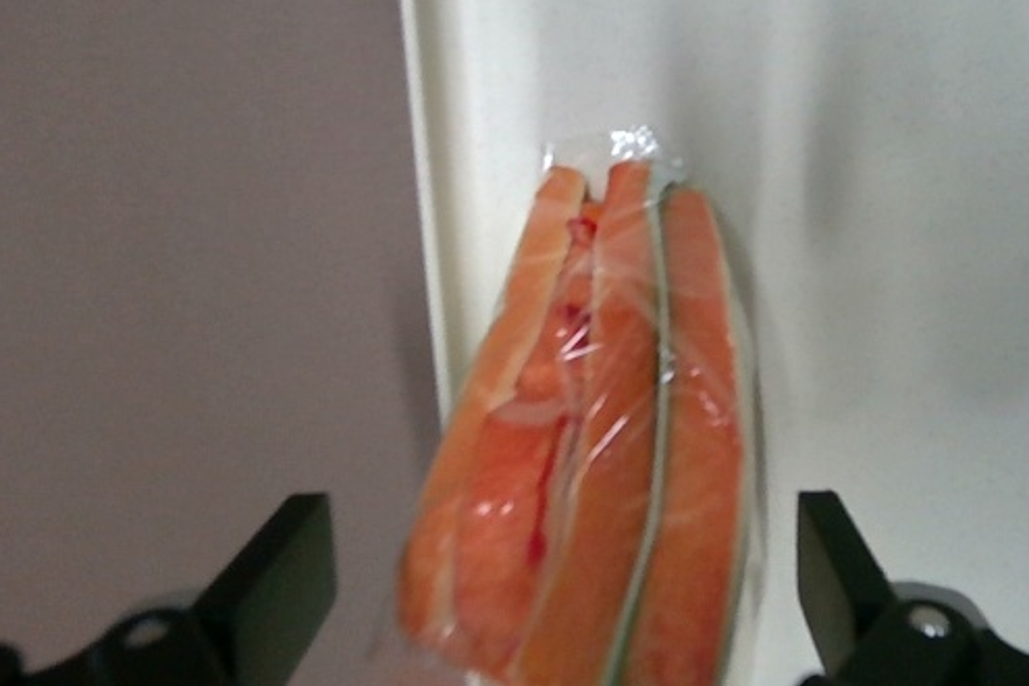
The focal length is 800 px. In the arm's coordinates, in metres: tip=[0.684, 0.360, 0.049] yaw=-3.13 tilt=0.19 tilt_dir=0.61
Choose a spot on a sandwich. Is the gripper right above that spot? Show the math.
Sandwich: at (591, 477)
Spot straight below the gripper: (572, 500)
Offset right in the picture: about 0.009 m
Offset up in the picture: about 0.020 m
Picture right, in the arm's axes = (cos(yaw), sin(yaw)) = (cos(-3.13), sin(-3.13)) = (-1.000, -0.012)
Picture up, in the arm's axes = (-sin(yaw), cos(yaw)) = (0.012, -1.000)
Move = offset right * picture right + offset up * picture up = 0.009 * (-1.000, -0.012) + 0.020 * (0.012, -1.000) = (-0.009, -0.020) m
New position = tip + move = (0.684, 0.360) + (-0.009, -0.020) = (0.675, 0.340) m
Distance to move = sqrt((-0.009)^2 + (-0.020)^2) = 0.022 m
Lined up (within 0.02 m)? 0.022 >= 0.02, so no
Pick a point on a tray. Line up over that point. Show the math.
Tray: at (946, 142)
Spot straight below the gripper: (572, 500)
Offset right in the picture: about 0.076 m
Offset up in the picture: about 0.063 m
Picture right, in the arm's axes = (cos(yaw), sin(yaw)) = (cos(-3.13), sin(-3.13)) = (-1.000, -0.012)
Picture up, in the arm's axes = (-sin(yaw), cos(yaw)) = (0.012, -1.000)
Move = offset right * picture right + offset up * picture up = 0.076 * (-1.000, -0.012) + 0.063 * (0.012, -1.000) = (-0.075, -0.064) m
New position = tip + move = (0.684, 0.360) + (-0.075, -0.064) = (0.609, 0.296) m
Distance to move = sqrt((-0.075)^2 + (-0.064)^2) = 0.099 m
Lined up already (within 0.02 m)? 0.099 >= 0.02, so no
